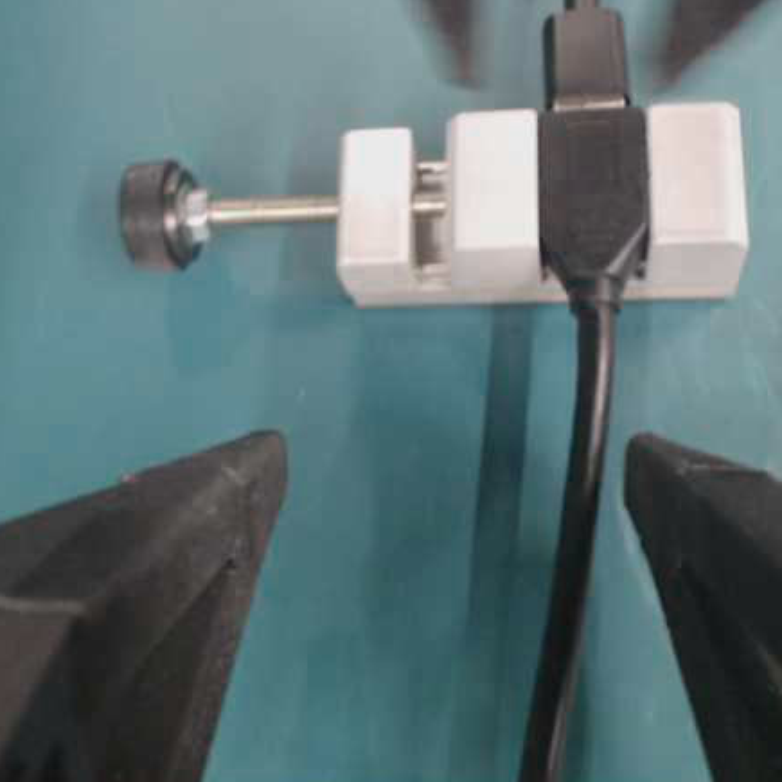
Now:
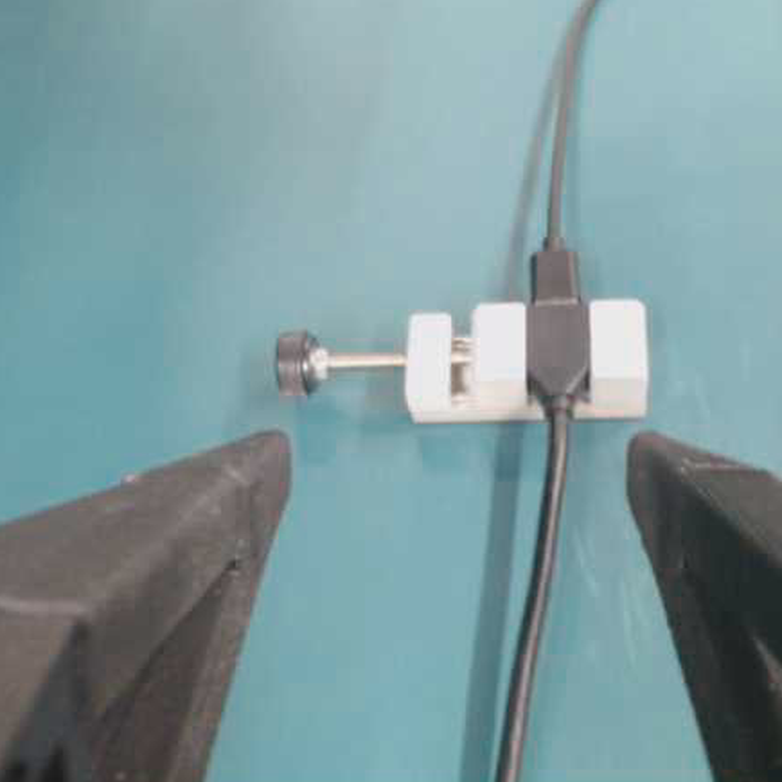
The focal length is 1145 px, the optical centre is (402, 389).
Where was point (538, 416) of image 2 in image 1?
[559, 297]
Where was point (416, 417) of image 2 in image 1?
[358, 300]
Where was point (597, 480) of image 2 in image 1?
[654, 404]
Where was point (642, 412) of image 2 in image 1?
[731, 290]
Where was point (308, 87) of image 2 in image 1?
out of view
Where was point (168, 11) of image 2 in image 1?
out of view
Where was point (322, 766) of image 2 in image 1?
out of view
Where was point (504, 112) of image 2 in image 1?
out of view
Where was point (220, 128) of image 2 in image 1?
out of view
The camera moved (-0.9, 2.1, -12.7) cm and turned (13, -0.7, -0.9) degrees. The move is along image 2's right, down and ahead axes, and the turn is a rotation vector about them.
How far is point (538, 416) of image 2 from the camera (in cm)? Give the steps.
In image 1: (559, 297)
Lens distortion: small
Without the rotation = (559, 297) rotated by (-13, 0.7, 0.9) degrees = (574, 561)
Shift in y = 561 - 416 = 145 px
Pixels from centre = 561 - 389 = 172 px
Depth = (focal length · move down - pixels from centre · move ahead) / shift = (1145 · 2.1 - 172 · (-12.7)) / 145 = (2404.5 - (-2184.4)) / 145 = 4588.9 / 145 = 31.6 cm
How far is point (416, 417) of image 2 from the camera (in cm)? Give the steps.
In image 1: (358, 300)
Lens distortion: small
Without the rotation = (358, 300) rotated by (-13, 0.7, 0.9) degrees = (371, 561)
Shift in y = 561 - 417 = 144 px
Pixels from centre = 561 - 389 = 172 px
Depth = (focal length · move down - pixels from centre · move ahead) / shift = (1145 · 2.1 - 172 · (-12.7)) / 144 = (2404.5 - (-2184.4)) / 144 = 4588.9 / 144 = 31.9 cm
